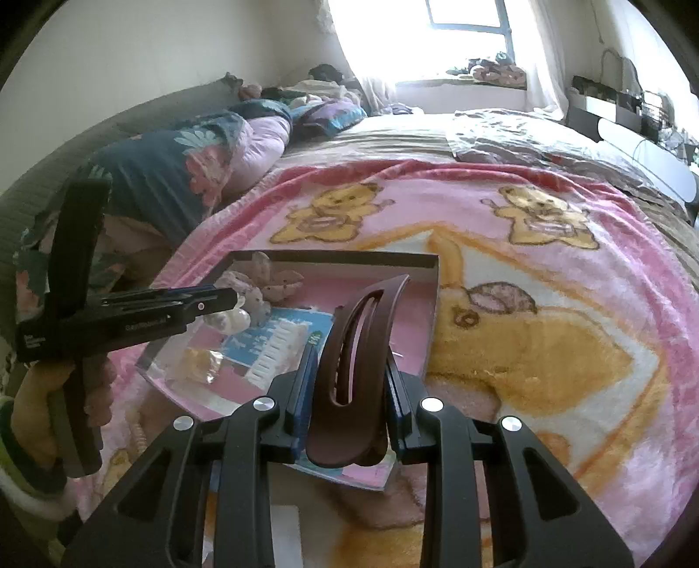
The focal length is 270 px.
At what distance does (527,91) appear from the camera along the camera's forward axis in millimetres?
1543

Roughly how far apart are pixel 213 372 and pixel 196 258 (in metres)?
0.304

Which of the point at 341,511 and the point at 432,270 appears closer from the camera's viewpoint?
the point at 341,511

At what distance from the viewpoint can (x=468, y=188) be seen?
1.444 feet

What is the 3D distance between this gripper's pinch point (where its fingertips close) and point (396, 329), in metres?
0.130

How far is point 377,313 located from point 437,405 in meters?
0.052

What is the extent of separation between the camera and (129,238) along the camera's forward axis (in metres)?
0.452

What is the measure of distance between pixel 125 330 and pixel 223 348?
182 millimetres

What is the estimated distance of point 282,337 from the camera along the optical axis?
0.736ft

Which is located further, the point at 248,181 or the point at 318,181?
the point at 248,181

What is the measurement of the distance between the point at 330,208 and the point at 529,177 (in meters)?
0.423

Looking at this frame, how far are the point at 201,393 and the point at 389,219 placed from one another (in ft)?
1.167

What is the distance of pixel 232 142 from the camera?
0.522m

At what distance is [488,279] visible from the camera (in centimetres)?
27.4

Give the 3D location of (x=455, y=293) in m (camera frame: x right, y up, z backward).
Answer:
(0.117, -0.006, -0.272)

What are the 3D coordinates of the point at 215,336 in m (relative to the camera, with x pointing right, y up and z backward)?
(-0.161, -0.060, -0.298)

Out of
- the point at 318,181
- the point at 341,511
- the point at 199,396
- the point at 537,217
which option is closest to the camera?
the point at 341,511

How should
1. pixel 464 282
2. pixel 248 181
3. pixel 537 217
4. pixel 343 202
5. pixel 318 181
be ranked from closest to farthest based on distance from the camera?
pixel 464 282, pixel 537 217, pixel 343 202, pixel 318 181, pixel 248 181

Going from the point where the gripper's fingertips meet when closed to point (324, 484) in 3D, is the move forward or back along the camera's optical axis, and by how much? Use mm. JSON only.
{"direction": "forward", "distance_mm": 29}

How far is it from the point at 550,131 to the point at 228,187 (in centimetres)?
130.2

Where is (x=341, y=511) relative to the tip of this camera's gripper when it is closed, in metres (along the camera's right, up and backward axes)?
(-0.004, -0.121, -0.010)

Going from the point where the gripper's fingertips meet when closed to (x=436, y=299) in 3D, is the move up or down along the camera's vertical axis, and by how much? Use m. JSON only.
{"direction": "up", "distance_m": 0.026}

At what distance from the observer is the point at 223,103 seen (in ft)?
4.595

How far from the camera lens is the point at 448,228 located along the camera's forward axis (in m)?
0.361

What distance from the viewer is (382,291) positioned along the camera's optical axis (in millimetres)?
130

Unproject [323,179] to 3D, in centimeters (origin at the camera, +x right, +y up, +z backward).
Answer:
(-5.2, 24.7, -57.8)

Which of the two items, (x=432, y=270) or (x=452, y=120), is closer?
(x=432, y=270)
